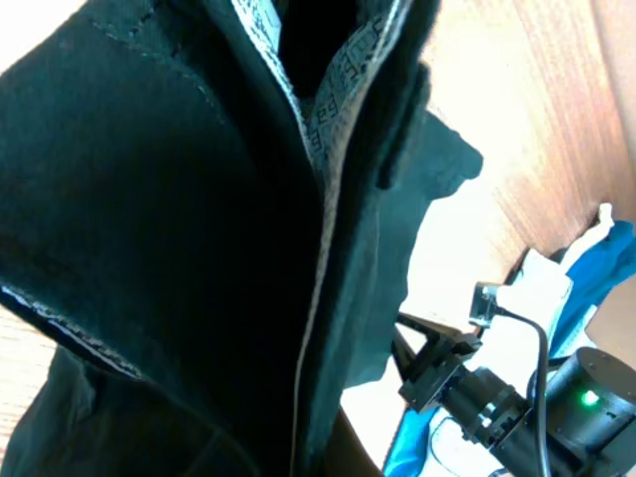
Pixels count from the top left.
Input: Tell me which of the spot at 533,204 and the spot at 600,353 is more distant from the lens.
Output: Looks like the spot at 533,204.
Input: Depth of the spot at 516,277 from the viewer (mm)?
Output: 631 millimetres, roughly.
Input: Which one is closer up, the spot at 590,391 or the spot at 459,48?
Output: the spot at 590,391
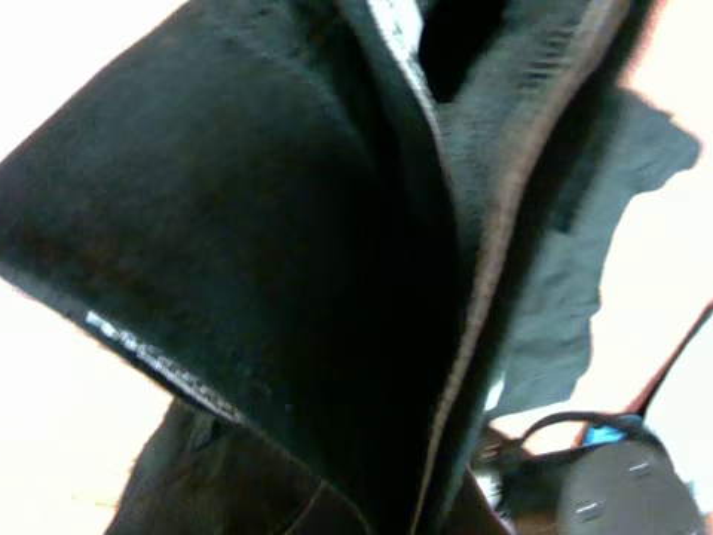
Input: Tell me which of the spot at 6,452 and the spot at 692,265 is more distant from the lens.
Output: Looks like the spot at 692,265.
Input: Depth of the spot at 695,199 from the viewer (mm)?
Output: 426 millimetres, roughly.
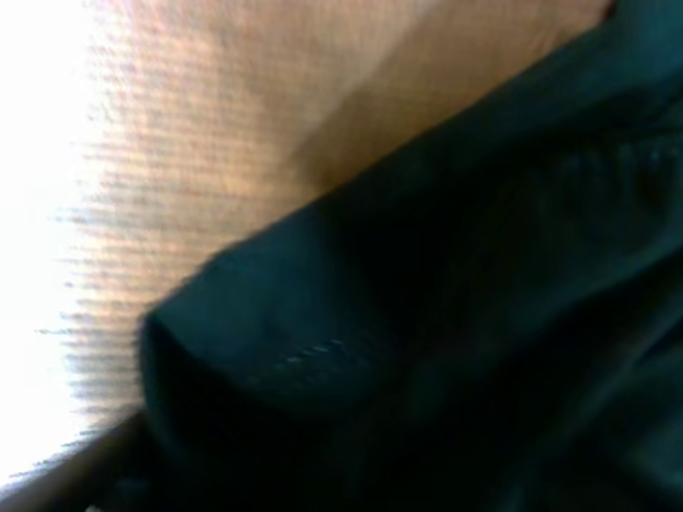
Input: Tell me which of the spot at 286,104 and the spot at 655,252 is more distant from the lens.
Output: Looks like the spot at 655,252.
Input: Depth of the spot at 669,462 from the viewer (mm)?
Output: 160 millimetres, roughly.
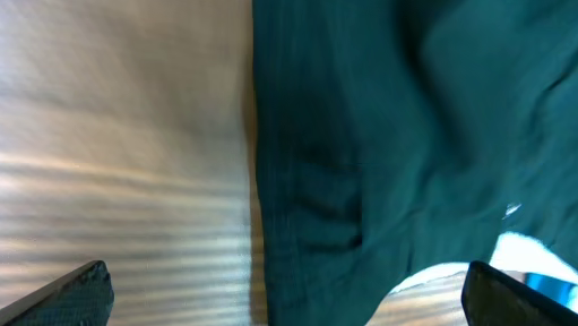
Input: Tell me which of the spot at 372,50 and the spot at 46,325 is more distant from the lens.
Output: Looks like the spot at 372,50.
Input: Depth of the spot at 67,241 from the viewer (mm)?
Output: 130 millimetres, roughly.
